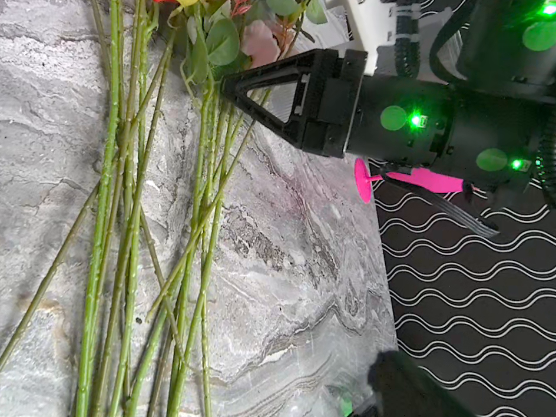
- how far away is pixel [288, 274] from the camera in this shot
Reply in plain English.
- Maybe 475 millimetres.
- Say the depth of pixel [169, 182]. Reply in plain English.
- I'd estimate 317 millimetres.
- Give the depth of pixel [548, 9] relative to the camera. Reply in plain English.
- 228 millimetres, roughly.
